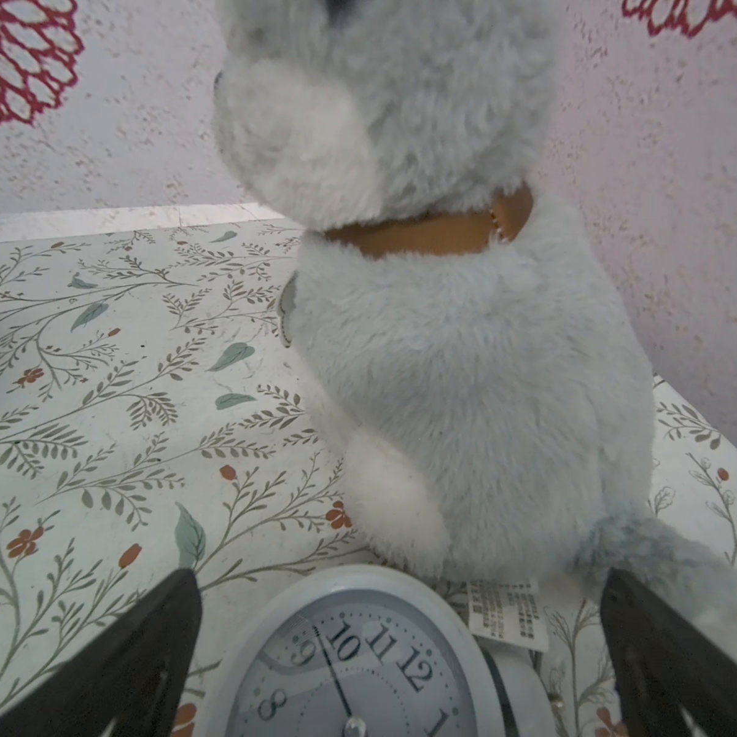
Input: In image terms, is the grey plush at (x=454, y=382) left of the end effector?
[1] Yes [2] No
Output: 2
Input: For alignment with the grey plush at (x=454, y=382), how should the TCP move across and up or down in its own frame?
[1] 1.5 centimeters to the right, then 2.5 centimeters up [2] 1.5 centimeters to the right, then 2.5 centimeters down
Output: 1
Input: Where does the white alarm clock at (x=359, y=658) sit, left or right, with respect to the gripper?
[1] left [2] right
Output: 1
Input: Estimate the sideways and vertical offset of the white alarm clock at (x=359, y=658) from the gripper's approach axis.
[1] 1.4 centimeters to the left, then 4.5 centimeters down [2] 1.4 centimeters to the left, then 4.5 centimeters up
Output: 1
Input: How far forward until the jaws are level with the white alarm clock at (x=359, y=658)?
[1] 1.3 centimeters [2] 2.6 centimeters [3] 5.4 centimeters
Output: 1
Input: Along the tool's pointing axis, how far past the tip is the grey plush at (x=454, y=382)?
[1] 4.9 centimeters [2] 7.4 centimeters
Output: 1
